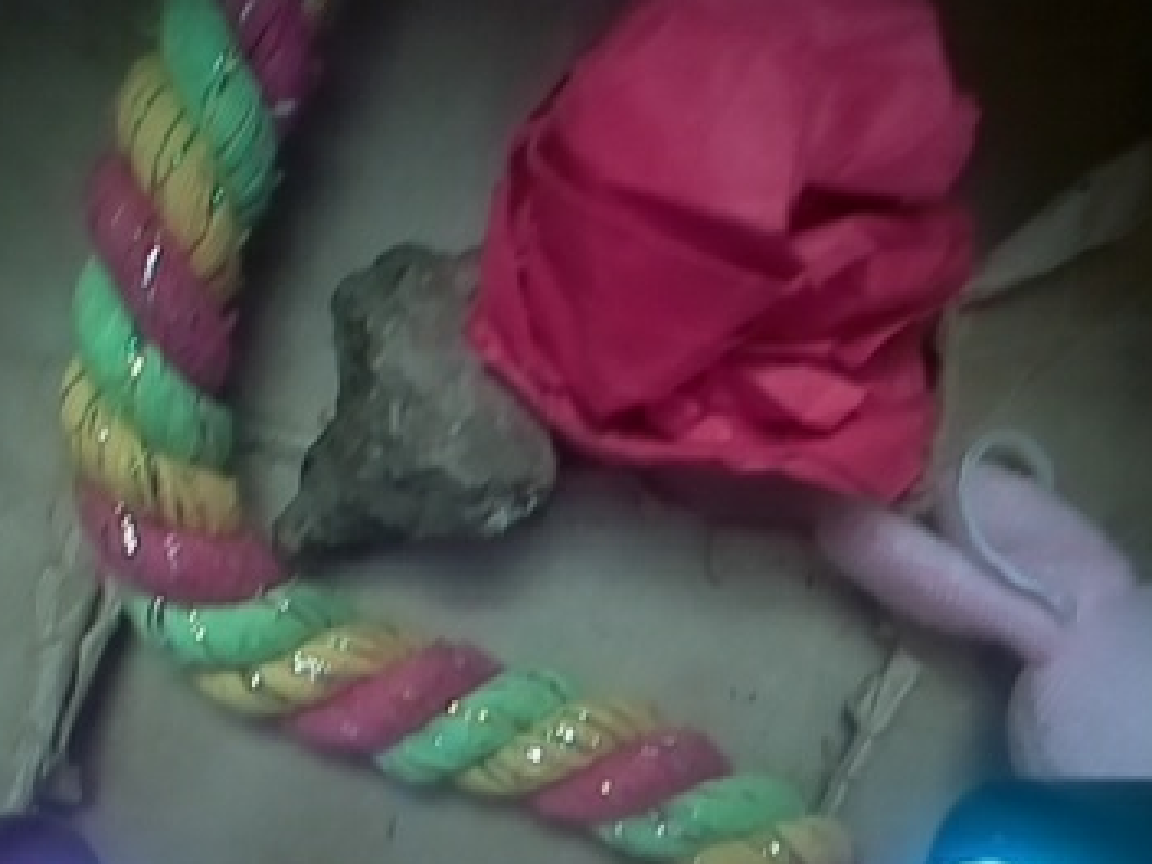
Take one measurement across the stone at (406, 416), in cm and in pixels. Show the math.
Actual size ≈ 3.2 cm
Edges: (389, 254), (419, 537)
Apparent size = √((419 - 389)² + (537 - 254)²) = 285 px
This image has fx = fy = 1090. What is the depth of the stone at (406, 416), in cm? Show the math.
Depth = focal length × actual size / apparent size = 1090 × 3.2 / 285 = 12.2 cm
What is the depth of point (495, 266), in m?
0.11
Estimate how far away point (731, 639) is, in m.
0.15
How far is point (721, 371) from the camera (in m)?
0.11
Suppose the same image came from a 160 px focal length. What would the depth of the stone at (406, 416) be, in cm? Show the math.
Depth = focal length × actual size / apparent size = 160 × 3.2 / 285 = 1.8 cm
